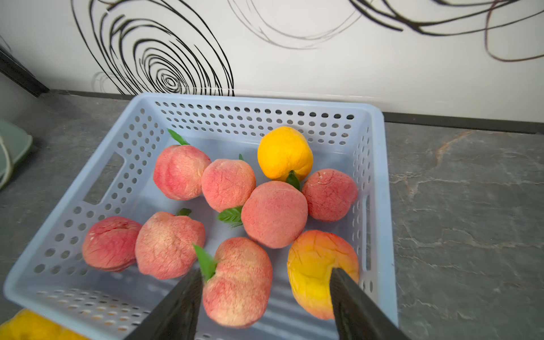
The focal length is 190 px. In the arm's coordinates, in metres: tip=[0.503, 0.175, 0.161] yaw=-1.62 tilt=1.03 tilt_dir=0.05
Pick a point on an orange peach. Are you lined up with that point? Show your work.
Orange peach: at (274, 210)
Going straight down, the gripper lands at: (288, 288)
Gap right in the image ~ -0.005 m
Gap up in the image ~ 0.059 m
Image right, in the arm's axes = (cos(yaw), sin(yaw)) = (cos(-1.62), sin(-1.62)) = (-0.049, -0.999)
Image up, in the arm's axes = (-sin(yaw), cos(yaw)) = (0.999, -0.049)
Move = gap right * image right + gap up * image up = -0.005 * (-0.049, -0.999) + 0.059 * (0.999, -0.049) = (0.059, 0.002) m
Goal = tip + move = (0.503, 0.175) + (0.059, 0.002) = (0.562, 0.177) m
Length of the move = sqrt(0.059**2 + 0.002**2) = 0.059 m
Lined up (within 0.02 m)? 0.059 >= 0.02, so no
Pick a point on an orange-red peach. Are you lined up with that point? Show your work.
Orange-red peach: at (182, 162)
Going straight down, the gripper lands at: (288, 288)
Gap right in the image ~ -0.118 m
Gap up in the image ~ 0.122 m
Image right, in the arm's axes = (cos(yaw), sin(yaw)) = (cos(-1.62), sin(-1.62)) = (-0.049, -0.999)
Image up, in the arm's axes = (-sin(yaw), cos(yaw)) = (0.999, -0.049)
Move = gap right * image right + gap up * image up = -0.118 * (-0.049, -0.999) + 0.122 * (0.999, -0.049) = (0.128, 0.112) m
Goal = tip + move = (0.503, 0.175) + (0.128, 0.112) = (0.631, 0.287) m
Length of the move = sqrt(0.128**2 + 0.112**2) = 0.170 m
Lined up (within 0.02 m)? 0.170 >= 0.02, so no
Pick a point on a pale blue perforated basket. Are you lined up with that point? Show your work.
Pale blue perforated basket: at (97, 302)
Going straight down, the gripper lands at: (288, 288)
Gap right in the image ~ -0.194 m
Gap up in the image ~ -0.016 m
Image right, in the arm's axes = (cos(yaw), sin(yaw)) = (cos(-1.62), sin(-1.62)) = (-0.049, -0.999)
Image up, in the arm's axes = (-sin(yaw), cos(yaw)) = (0.999, -0.049)
Move = gap right * image right + gap up * image up = -0.194 * (-0.049, -0.999) + (-0.016) * (0.999, -0.049) = (-0.006, 0.195) m
Goal = tip + move = (0.503, 0.175) + (-0.006, 0.195) = (0.497, 0.370) m
Length of the move = sqrt((-0.006)**2 + 0.195**2) = 0.195 m
Lined up (within 0.02 m)? 0.195 >= 0.02, so no
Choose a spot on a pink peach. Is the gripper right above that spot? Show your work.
Pink peach: at (169, 235)
Going straight down, the gripper lands at: (288, 288)
Gap right in the image ~ -0.118 m
Gap up in the image ~ 0.042 m
Image right, in the arm's axes = (cos(yaw), sin(yaw)) = (cos(-1.62), sin(-1.62)) = (-0.049, -0.999)
Image up, in the arm's axes = (-sin(yaw), cos(yaw)) = (0.999, -0.049)
Move = gap right * image right + gap up * image up = -0.118 * (-0.049, -0.999) + 0.042 * (0.999, -0.049) = (0.048, 0.116) m
Goal = tip + move = (0.503, 0.175) + (0.048, 0.116) = (0.551, 0.291) m
Length of the move = sqrt(0.048**2 + 0.116**2) = 0.126 m
Lined up (within 0.02 m)? 0.126 >= 0.02, so no
